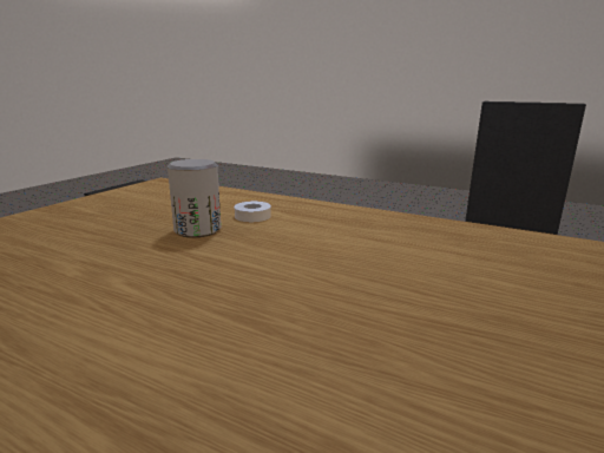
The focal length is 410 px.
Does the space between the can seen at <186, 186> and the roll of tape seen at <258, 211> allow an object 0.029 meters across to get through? Yes.
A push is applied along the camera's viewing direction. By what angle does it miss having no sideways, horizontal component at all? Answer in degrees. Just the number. 71
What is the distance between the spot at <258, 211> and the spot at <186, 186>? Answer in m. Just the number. 0.142
